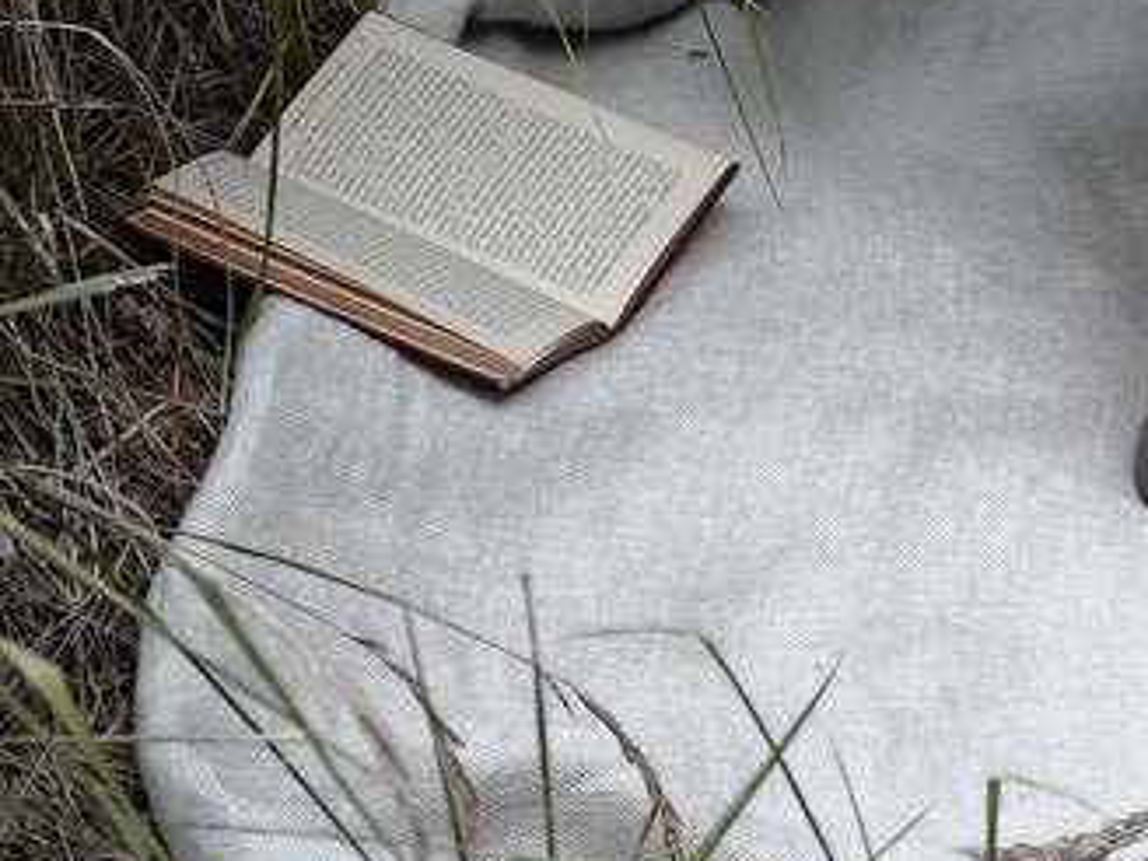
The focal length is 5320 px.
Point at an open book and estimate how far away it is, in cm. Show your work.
Location: (446, 204)
Edges: (159, 183), (698, 218)
Span in the image = sqrt((698 - 159)^2 + (218 - 183)^2) = 540 px
Actual span: about 25.1 cm
Depth = focal length * actual span / span in the image = 5320 * 25.1 / 540 = 247.3 cm
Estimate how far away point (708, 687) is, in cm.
225.4
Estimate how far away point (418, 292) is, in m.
2.409
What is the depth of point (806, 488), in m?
2.385
